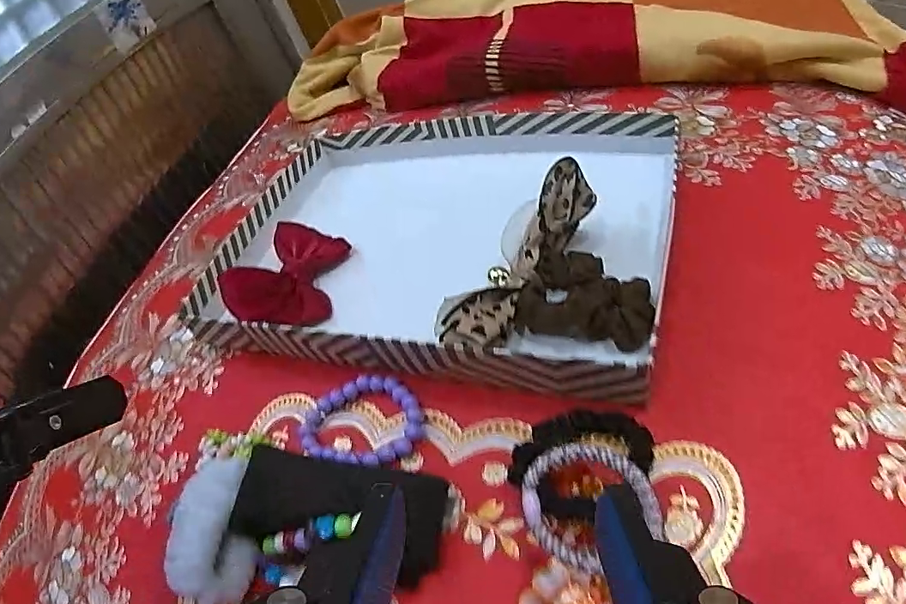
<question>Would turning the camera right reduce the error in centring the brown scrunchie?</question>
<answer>yes</answer>
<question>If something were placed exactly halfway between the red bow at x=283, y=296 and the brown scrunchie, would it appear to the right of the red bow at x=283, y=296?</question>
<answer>yes</answer>
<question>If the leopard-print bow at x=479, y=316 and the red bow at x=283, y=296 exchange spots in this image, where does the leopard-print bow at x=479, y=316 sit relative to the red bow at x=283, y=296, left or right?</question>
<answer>left</answer>
